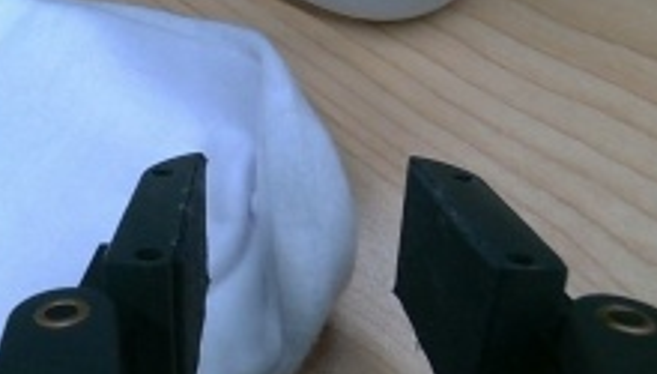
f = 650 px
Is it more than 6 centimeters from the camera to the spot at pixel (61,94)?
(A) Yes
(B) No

(A) Yes

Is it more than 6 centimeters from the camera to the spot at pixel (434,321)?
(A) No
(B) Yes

(B) Yes

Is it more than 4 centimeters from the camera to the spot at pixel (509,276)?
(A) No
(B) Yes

(B) Yes

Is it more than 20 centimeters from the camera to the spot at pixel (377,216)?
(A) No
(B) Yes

(A) No

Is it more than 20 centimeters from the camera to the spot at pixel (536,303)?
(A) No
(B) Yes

(A) No

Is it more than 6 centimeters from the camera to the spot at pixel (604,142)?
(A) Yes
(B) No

(A) Yes

